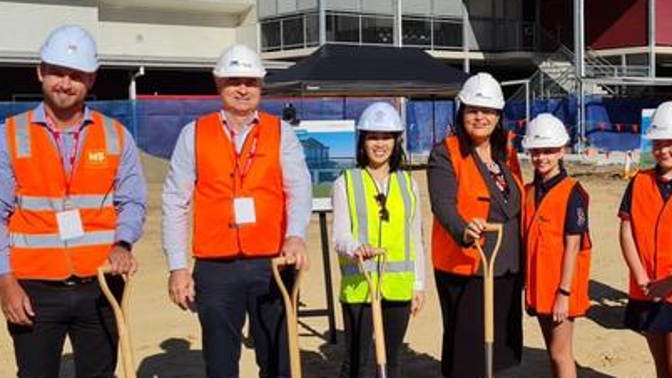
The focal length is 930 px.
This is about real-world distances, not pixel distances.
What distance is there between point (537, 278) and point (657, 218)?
67 centimetres

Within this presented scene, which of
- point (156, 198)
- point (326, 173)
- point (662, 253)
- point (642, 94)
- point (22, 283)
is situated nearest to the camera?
point (22, 283)

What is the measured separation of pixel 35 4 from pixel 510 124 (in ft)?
51.0

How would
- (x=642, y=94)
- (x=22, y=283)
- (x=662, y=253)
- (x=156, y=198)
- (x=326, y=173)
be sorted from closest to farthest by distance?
(x=22, y=283) < (x=662, y=253) < (x=326, y=173) < (x=156, y=198) < (x=642, y=94)

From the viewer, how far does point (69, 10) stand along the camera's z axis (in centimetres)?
2813

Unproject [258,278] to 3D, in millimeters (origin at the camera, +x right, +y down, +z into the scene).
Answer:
(-358, 412, 4308)

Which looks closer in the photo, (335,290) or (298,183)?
(298,183)

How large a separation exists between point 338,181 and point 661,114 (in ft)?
5.43

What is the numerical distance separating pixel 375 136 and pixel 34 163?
1.71 meters

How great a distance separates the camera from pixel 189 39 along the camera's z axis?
30.8 meters

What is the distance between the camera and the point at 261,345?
14.5 feet

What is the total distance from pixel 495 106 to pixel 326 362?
293cm

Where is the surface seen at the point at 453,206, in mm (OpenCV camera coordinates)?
(584, 87, 4614)

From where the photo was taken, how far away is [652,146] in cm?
472

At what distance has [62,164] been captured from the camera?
388 centimetres

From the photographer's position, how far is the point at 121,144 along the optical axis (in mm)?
4065

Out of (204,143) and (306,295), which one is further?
(306,295)

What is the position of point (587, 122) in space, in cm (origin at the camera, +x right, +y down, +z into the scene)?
(842, -221, 3105)

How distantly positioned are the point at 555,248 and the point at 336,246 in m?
1.12

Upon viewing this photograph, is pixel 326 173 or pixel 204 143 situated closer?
pixel 204 143

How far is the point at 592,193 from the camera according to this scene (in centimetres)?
1893

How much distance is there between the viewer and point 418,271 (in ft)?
15.5

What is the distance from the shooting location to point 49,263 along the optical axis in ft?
12.7
